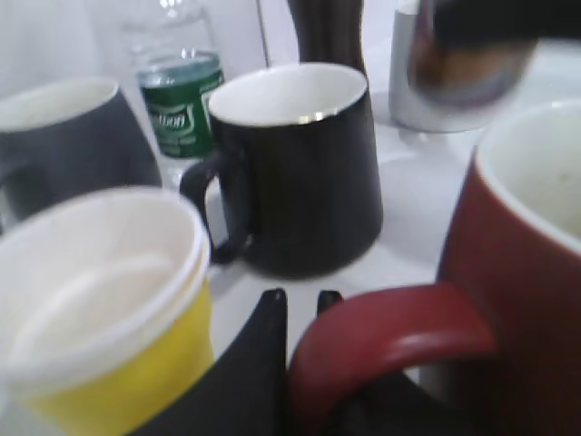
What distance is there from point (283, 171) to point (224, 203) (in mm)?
46

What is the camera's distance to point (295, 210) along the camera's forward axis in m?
0.21

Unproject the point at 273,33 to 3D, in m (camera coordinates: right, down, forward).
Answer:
(-0.018, -0.175, 0.463)

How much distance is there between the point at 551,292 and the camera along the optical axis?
63mm

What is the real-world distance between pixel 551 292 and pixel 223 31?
0.41 m

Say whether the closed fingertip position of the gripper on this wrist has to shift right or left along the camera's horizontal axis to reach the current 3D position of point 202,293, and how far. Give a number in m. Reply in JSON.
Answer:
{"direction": "left", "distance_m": 0.029}

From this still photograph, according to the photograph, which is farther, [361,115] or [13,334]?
[361,115]

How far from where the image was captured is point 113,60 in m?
0.35

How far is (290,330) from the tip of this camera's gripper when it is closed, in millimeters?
87

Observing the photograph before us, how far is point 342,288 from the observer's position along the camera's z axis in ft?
0.72

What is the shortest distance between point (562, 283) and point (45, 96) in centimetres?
31.3

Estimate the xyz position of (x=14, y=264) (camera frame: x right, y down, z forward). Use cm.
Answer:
(-8.8, 2.0, 14.4)

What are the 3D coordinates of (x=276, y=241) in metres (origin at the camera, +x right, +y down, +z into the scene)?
(-0.007, 0.019, 0.218)

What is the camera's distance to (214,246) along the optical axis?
20.9cm

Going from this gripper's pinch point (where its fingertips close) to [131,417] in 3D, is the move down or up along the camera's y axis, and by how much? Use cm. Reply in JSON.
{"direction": "down", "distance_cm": 2.3}

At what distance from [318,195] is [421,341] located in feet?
0.45

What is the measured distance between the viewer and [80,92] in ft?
0.96

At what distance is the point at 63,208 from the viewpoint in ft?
0.52

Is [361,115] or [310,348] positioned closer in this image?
[310,348]

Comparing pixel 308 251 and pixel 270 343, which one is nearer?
pixel 270 343

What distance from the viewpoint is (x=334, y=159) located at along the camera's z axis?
20.2 cm

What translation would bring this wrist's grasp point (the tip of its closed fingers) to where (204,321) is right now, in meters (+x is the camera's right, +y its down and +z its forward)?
(-0.029, 0.001, 0.018)

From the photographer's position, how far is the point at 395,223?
0.26 metres

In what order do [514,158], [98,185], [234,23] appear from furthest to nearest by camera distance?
[234,23] > [98,185] > [514,158]

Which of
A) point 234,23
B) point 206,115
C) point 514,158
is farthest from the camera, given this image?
point 234,23

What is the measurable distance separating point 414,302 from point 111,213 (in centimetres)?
12.1
